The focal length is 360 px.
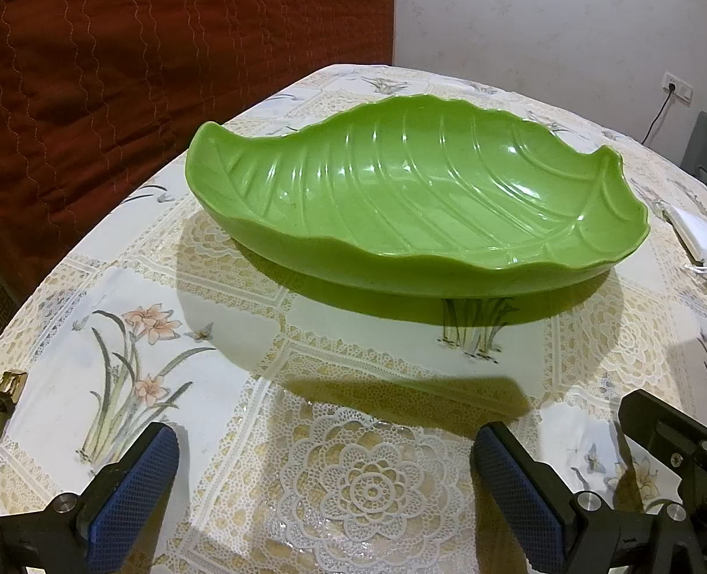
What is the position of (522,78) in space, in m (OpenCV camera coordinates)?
(0.804, -0.995, 1.361)

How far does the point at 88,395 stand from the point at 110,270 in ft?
0.244

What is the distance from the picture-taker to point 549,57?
48.54 inches

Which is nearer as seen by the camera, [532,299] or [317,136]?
[532,299]

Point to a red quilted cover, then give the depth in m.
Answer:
[122,56], 0.323 m

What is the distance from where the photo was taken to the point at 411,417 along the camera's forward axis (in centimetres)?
11.3

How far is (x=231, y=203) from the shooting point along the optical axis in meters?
0.158

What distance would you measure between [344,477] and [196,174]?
0.135 meters

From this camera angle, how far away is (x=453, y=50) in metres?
1.411

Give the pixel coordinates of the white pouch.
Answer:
(701, 237)

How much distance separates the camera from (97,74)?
302 millimetres

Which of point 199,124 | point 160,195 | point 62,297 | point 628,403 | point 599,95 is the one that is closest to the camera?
point 628,403

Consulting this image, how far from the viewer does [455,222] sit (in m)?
0.185

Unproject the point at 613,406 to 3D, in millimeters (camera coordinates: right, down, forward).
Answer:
(111, 46, 117)

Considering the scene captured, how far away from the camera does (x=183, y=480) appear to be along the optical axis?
3.67 inches

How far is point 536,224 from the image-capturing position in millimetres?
187

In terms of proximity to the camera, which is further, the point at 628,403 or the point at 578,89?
the point at 578,89

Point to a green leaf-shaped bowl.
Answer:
(420,191)

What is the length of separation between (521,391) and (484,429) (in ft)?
0.106

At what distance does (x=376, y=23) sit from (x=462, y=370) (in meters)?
1.468
